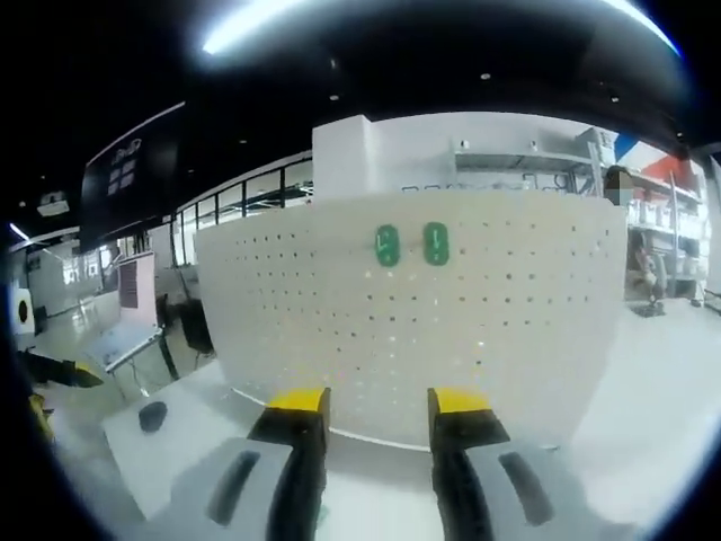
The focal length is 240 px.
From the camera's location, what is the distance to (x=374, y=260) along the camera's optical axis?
0.878ft

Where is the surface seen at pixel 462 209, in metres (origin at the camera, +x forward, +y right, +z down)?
(0.226, 0.088, -0.069)

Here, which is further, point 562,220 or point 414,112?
point 414,112

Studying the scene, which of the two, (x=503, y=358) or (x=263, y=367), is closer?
(x=503, y=358)

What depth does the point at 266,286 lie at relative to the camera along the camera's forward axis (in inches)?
13.07

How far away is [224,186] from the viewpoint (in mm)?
4334

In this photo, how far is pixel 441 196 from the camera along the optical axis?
23.1 cm

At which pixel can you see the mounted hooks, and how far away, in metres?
(436, 244), 0.242 metres

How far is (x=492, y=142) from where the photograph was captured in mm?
2207

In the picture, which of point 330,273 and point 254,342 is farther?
point 254,342

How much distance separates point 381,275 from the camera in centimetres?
26.8

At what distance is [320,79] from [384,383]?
2.635 m

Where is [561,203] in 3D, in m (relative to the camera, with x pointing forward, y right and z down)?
(0.188, 0.196, -0.077)

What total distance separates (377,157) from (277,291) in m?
2.833

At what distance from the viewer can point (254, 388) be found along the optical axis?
1.341 feet

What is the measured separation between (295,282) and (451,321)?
0.205 meters

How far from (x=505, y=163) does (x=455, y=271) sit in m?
2.434

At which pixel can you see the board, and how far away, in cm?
(507, 327), 23.2 cm

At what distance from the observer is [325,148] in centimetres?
268.8
